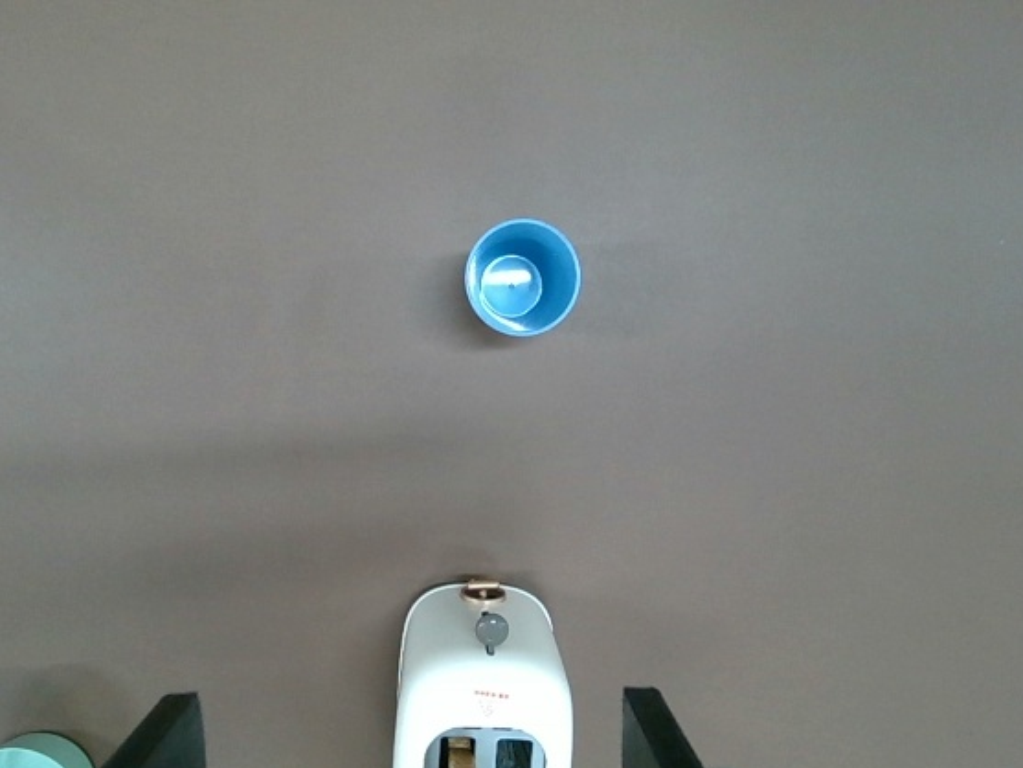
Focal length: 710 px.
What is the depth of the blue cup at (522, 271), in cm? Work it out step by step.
Actual size: about 9.2 cm
Edge pixels: (522, 219), (522, 335)
Apparent size = 335 - 219 = 116 px
Distance = focal length * actual size / apparent size = 710 * 9.2 / 116 = 56.3 cm
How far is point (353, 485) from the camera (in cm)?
64.6
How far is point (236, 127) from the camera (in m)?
0.596
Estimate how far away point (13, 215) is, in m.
0.607
